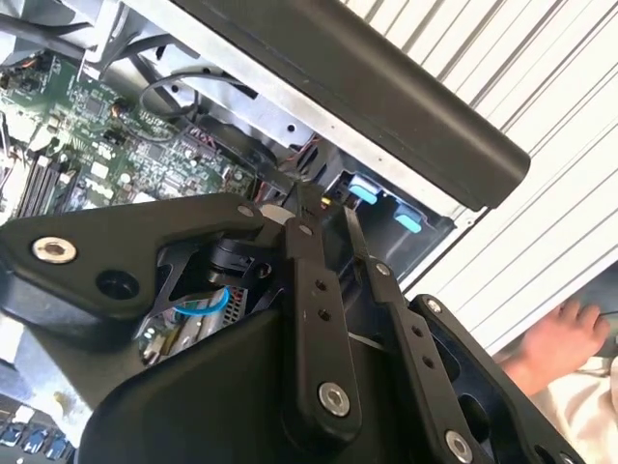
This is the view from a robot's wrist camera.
Please report the distance between the lens and pixel (42, 191). -> Around 33.5 cm.
How far does pixel (550, 250) lie from the point of view of this shot? -> Roughly 41.5 cm.
Work out how far pixel (253, 344) is from the camera's viewpoint. -> It's roughly 7.6 cm from the lens.
Which is farther out, pixel (147, 108) or pixel (378, 55)? -> Pixel (147, 108) is the more distant one.
How far is pixel (601, 130) to pixel (253, 344)? -> It comes to 40.7 cm.
